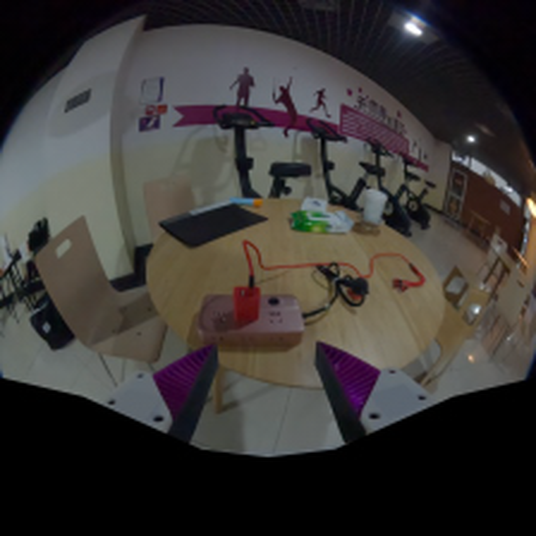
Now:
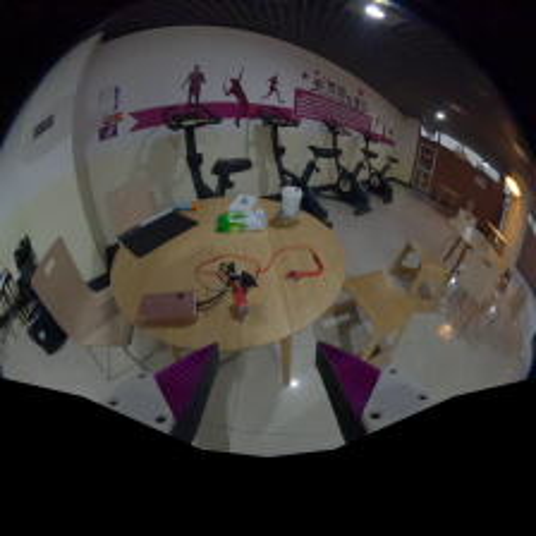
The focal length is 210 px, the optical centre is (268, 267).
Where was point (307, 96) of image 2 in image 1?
[351, 113]
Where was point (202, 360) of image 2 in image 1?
on the gripper
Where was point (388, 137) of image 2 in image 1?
[423, 162]
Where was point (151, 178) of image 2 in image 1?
[193, 179]
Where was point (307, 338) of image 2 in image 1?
hidden
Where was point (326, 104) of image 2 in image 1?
[369, 123]
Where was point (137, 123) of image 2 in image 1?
[182, 118]
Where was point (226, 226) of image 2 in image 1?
[305, 224]
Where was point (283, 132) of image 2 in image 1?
[330, 147]
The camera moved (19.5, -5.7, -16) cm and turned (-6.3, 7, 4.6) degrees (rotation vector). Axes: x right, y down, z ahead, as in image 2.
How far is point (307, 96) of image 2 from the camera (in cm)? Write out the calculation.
In image 1: (351, 113)
Lens distortion: too large to triangulate
Depth ~ 234.5 cm
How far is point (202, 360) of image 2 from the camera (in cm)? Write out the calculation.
In image 1: it moves with the camera, so can't triangulate
Depth ~ 11.6 cm
